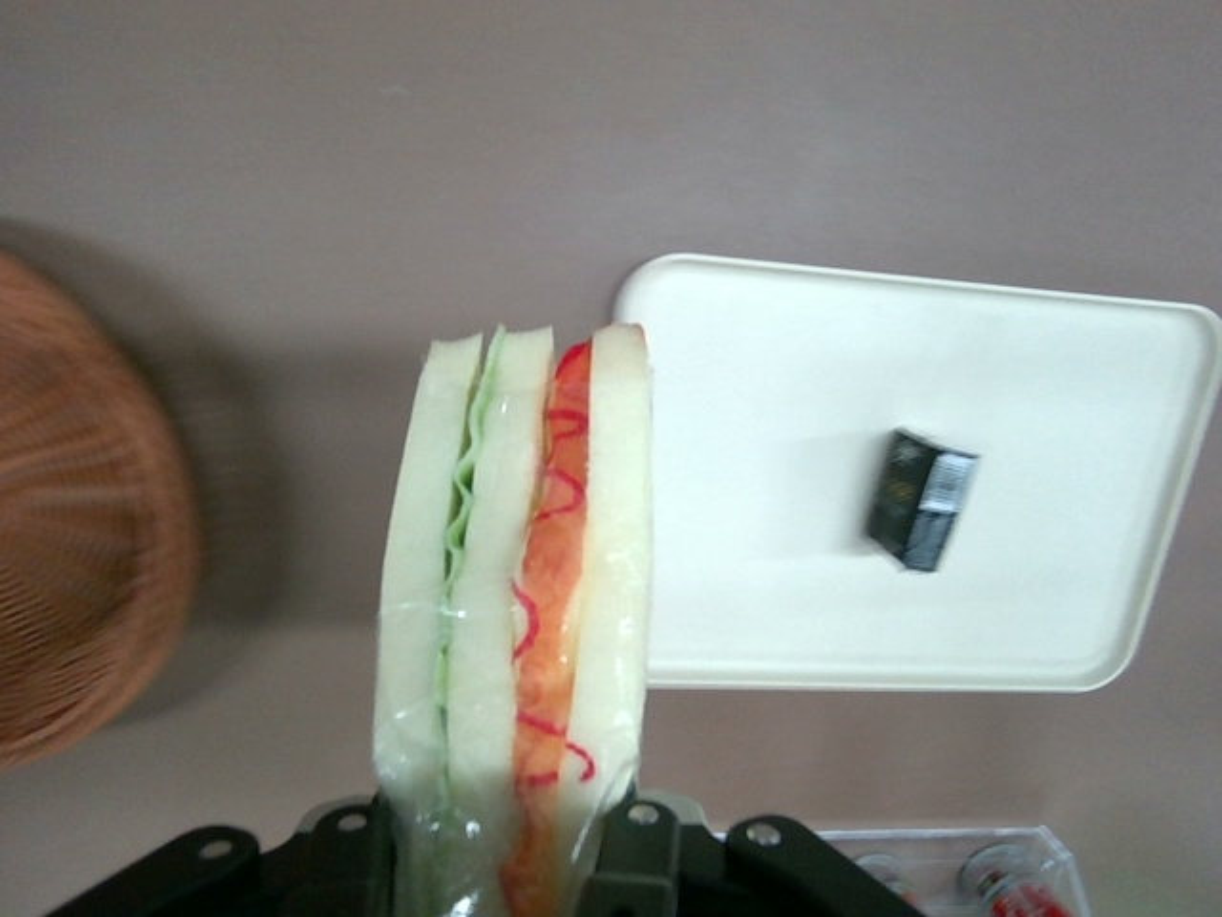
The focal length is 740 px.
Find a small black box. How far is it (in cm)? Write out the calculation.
Pixel: (921, 501)
Opposite edges: (895, 557), (936, 445)
Span in pixels = √((936 - 895)² + (557 - 445)²) = 119 px
True span ≈ 6.7 cm
Depth = focal length × true span / span in pixels = 740 × 6.7 / 119 = 41.7 cm
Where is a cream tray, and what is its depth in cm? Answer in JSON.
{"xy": [764, 478], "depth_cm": 45.2}
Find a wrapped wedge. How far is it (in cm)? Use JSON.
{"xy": [514, 612], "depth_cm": 12.5}
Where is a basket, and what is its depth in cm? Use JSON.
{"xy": [79, 535], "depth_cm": 40.1}
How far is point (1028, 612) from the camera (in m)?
0.50
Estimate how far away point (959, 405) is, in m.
0.45
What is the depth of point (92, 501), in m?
0.40
